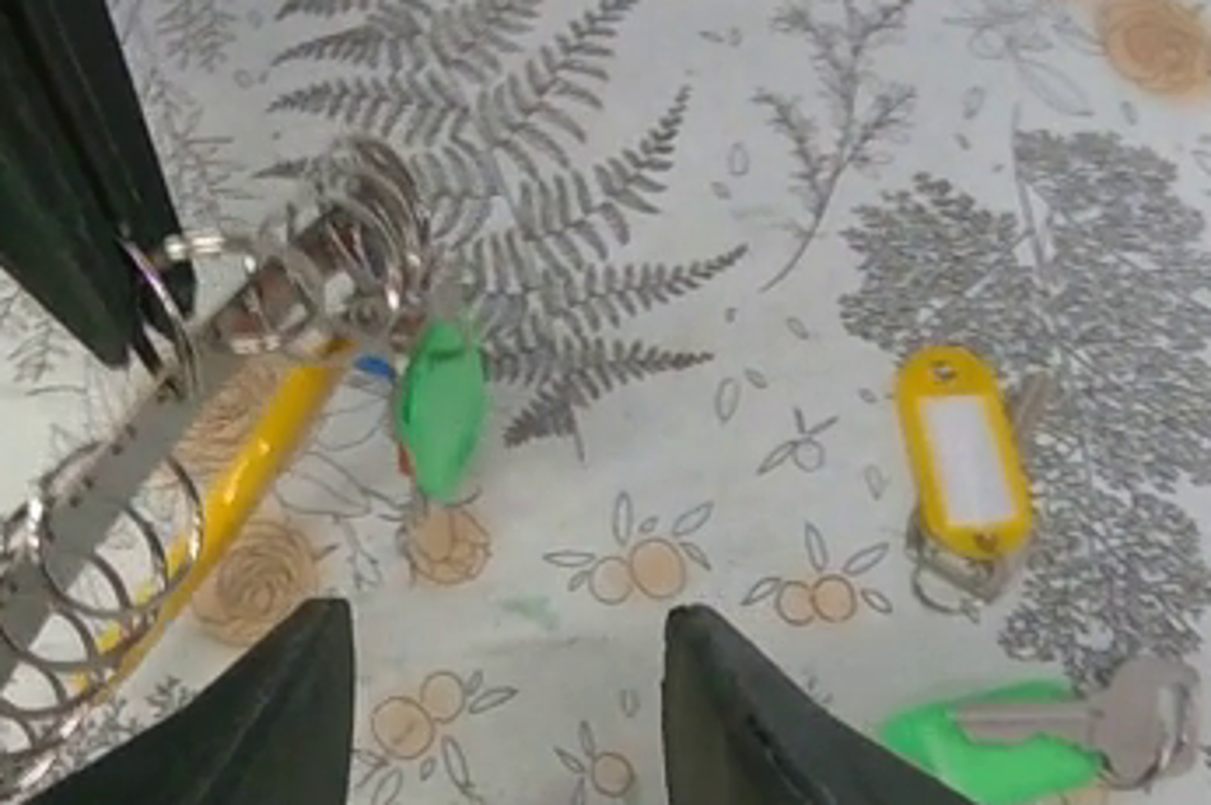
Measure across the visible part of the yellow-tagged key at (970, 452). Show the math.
Actual span ~ 2.3 cm
Opposite edges: (910, 465), (1016, 444)
Span in pixels = sqrt((1016 - 910)**2 + (465 - 444)**2) = 108 px
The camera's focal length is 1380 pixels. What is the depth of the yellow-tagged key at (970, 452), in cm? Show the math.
Depth = focal length * actual span / span in pixels = 1380 * 2.3 / 108 = 29.4 cm
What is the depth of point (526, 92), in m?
0.318
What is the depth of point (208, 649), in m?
0.273
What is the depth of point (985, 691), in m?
0.275
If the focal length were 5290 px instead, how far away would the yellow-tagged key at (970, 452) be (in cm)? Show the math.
Depth = focal length * actual span / span in pixels = 5290 * 2.3 / 108 = 112.7 cm
